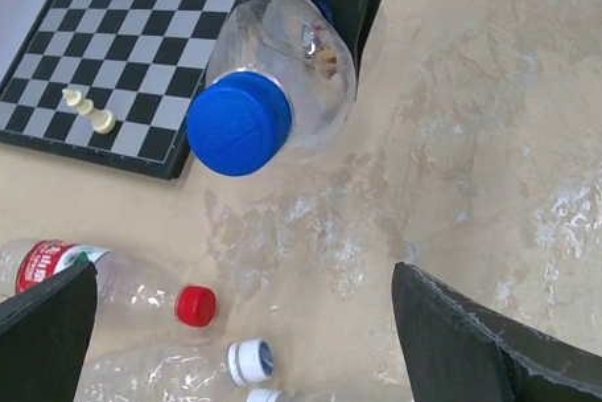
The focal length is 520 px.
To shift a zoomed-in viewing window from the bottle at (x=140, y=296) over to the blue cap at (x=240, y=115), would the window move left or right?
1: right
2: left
1

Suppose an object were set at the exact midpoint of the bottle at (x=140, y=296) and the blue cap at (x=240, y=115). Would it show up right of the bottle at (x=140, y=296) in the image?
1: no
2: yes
2

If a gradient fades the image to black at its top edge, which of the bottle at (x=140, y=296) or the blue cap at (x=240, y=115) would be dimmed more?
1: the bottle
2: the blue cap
2

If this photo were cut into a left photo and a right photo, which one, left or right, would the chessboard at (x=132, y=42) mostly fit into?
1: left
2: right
1

